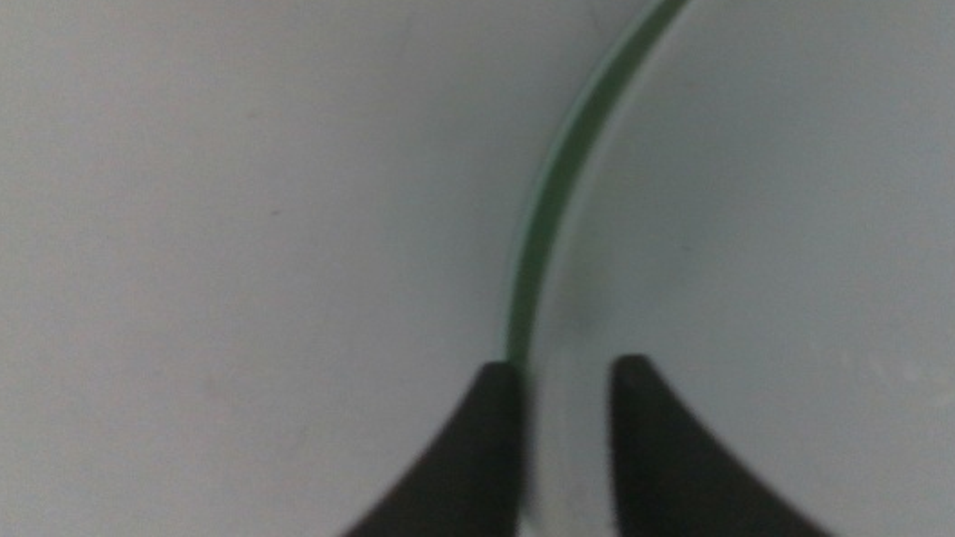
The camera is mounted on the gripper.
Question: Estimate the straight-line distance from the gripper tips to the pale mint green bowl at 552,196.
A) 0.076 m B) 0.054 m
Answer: B)

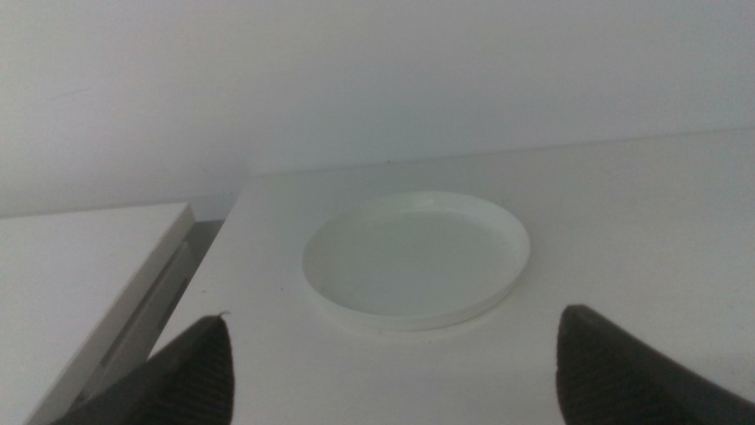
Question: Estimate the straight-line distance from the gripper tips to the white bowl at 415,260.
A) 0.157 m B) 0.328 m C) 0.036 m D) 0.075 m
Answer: B)

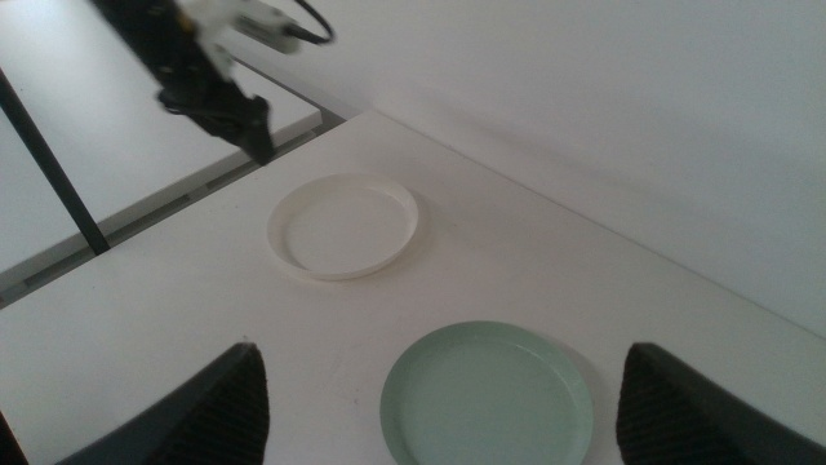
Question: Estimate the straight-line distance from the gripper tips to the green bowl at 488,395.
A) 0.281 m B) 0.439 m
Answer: B)

